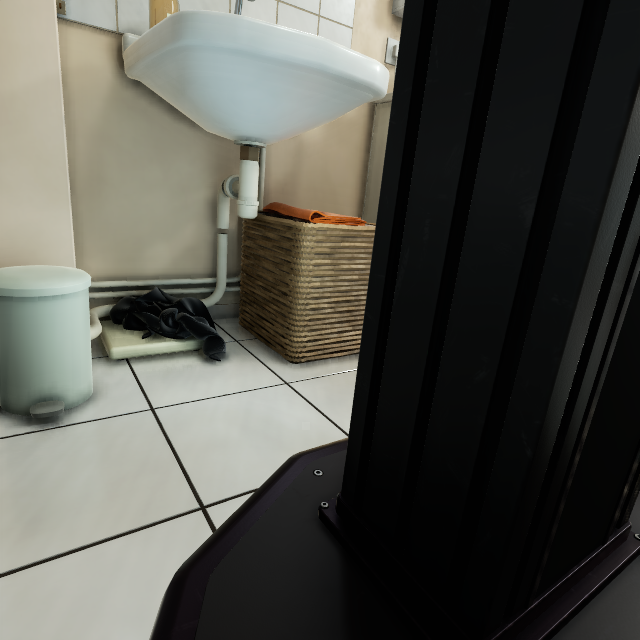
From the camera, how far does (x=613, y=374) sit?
18.4 centimetres

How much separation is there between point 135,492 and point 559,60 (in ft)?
2.356

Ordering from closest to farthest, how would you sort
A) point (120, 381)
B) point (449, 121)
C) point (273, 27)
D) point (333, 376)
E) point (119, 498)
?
1. point (449, 121)
2. point (119, 498)
3. point (273, 27)
4. point (120, 381)
5. point (333, 376)

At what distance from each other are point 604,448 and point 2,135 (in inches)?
44.56

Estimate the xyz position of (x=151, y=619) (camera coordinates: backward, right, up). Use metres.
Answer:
(-0.465, -0.187, -0.332)

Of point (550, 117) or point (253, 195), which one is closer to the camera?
point (550, 117)

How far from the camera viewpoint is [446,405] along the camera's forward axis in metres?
0.196

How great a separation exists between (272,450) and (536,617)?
608 mm

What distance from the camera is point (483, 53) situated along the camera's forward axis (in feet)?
0.546

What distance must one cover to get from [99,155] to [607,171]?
1.326 m

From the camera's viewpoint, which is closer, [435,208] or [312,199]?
[435,208]

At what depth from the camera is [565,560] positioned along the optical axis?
226mm

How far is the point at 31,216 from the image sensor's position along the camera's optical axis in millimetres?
938

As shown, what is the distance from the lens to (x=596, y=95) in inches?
5.28

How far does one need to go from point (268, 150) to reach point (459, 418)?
141.6 centimetres

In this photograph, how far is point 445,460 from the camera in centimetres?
20.0

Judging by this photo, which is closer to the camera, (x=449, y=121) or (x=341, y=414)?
(x=449, y=121)

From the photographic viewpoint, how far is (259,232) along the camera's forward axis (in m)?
1.258

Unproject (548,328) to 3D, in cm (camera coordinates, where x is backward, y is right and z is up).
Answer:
(-15.3, 8.4, -0.3)

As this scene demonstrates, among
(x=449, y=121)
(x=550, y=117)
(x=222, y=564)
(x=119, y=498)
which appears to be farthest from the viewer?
(x=119, y=498)

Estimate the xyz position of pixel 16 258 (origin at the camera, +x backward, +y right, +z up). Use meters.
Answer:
(-0.946, -0.684, 0.139)

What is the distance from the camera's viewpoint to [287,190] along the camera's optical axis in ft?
4.988

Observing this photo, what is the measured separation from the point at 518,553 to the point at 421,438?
6.4cm
